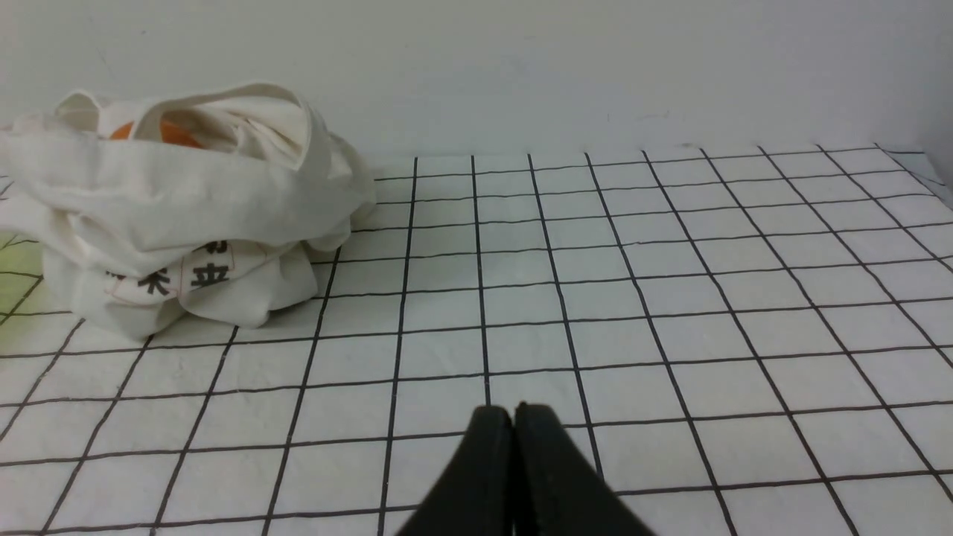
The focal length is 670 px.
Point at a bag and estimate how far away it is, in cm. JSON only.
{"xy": [179, 217], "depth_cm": 32.2}
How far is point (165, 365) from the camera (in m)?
0.363
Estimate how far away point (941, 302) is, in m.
0.400
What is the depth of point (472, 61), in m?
0.518
